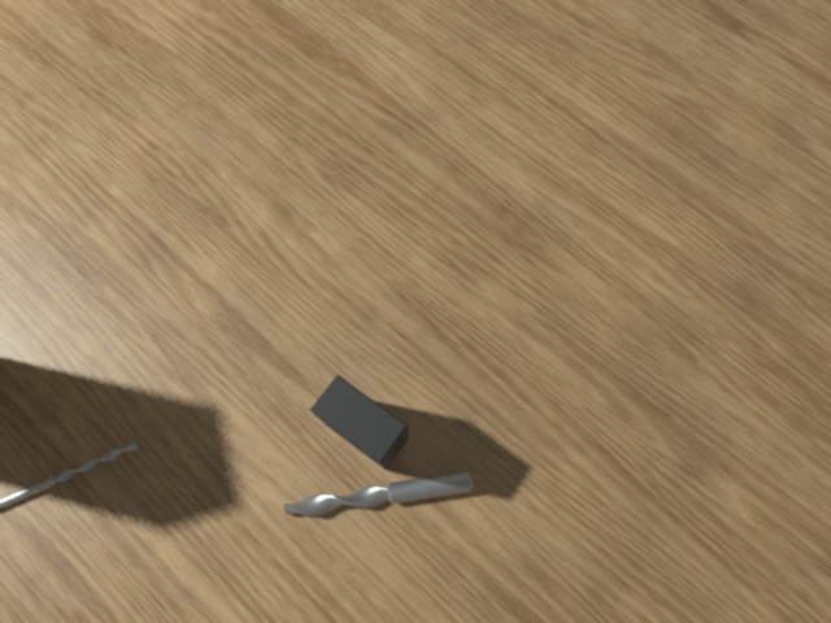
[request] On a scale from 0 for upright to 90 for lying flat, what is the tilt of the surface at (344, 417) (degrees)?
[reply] 90
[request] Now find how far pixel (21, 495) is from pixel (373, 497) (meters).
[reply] 0.17
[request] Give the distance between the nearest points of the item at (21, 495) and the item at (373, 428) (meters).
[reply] 0.09
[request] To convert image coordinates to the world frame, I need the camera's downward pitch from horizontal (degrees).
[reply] 72
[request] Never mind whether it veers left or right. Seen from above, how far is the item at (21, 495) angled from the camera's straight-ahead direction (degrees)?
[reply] 65
